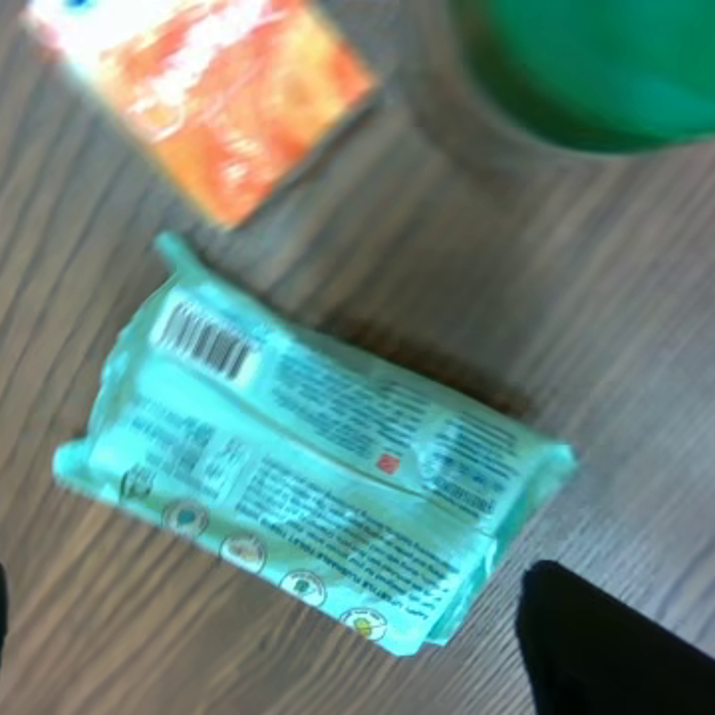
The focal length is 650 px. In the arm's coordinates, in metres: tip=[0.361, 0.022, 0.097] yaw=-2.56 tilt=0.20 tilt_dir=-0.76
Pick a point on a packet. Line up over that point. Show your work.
Packet: at (344, 477)
Going straight down, the gripper lands at: (282, 414)
Error right in the picture ≈ 0.017 m
Error up in the picture ≈ -0.016 m
Picture right, in the arm's axes = (cos(yaw), sin(yaw)) = (cos(-2.56), sin(-2.56)) = (-0.836, -0.549)
Picture up, in the arm's axes = (-sin(yaw), cos(yaw)) = (0.549, -0.836)
Move = error right × picture right + error up × picture up = 0.017 × (-0.836, -0.549) + (-0.016) × (0.549, -0.836) = (-0.023, 0.004) m
Target = tip + move = (0.361, 0.022) + (-0.023, 0.004) = (0.338, 0.026) m
Length of the move = √((-0.023)² + 0.004²) = 0.023 m
Already lined up (within 0.02 m)? 0.023 ≥ 0.02, so no
